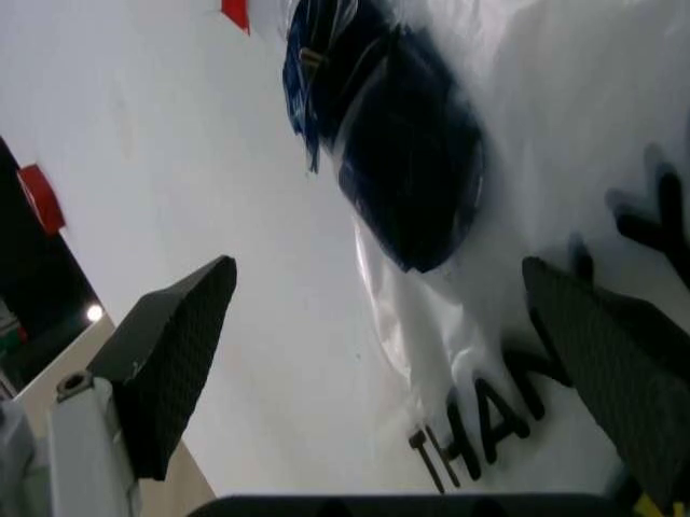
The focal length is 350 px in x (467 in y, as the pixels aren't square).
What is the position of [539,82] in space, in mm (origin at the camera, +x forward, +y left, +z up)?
(101, -57, 39)

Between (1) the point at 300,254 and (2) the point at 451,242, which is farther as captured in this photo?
(1) the point at 300,254

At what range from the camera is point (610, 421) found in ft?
0.267

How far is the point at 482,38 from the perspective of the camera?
0.110 metres

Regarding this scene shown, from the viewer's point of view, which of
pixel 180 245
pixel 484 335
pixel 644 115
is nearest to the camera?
pixel 644 115

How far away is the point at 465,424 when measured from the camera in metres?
0.148

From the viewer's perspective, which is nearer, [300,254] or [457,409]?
[457,409]

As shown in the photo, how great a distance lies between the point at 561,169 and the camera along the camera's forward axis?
4.10 inches

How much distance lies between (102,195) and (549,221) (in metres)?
0.595

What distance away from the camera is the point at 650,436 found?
2.81 inches

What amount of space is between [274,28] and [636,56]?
158mm

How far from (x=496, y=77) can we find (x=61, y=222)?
0.951 metres

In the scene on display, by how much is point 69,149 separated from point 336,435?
0.566 metres

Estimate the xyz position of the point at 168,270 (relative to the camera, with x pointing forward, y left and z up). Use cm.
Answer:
(44.4, 22.0, -1.1)

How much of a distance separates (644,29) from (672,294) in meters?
0.054

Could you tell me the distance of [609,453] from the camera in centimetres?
11.9

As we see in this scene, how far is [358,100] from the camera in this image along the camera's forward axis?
12.7cm

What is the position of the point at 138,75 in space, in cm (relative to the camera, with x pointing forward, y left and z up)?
(31.9, 18.7, 12.7)

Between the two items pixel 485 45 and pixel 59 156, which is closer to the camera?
pixel 485 45

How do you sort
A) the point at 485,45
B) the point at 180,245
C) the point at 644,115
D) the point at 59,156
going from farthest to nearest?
1. the point at 59,156
2. the point at 180,245
3. the point at 485,45
4. the point at 644,115

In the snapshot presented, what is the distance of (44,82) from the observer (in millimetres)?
529

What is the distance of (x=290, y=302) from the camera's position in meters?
0.271

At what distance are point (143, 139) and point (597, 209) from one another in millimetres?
387
